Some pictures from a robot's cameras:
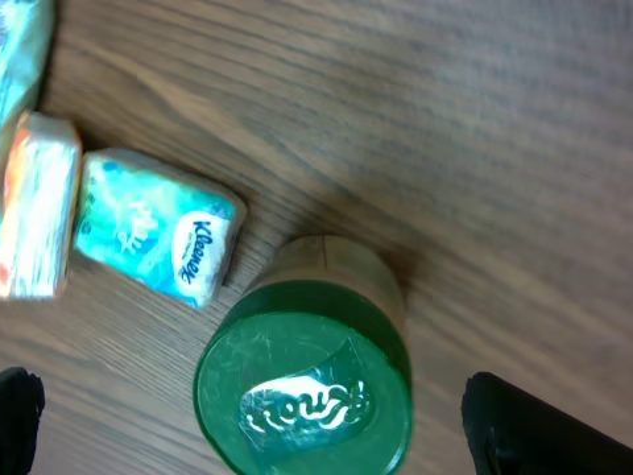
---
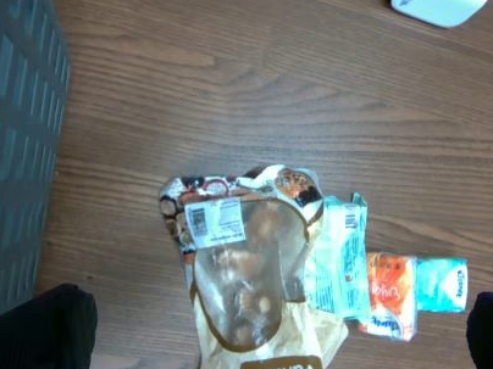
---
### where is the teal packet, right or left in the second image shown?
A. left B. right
B

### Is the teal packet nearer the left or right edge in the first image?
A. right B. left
B

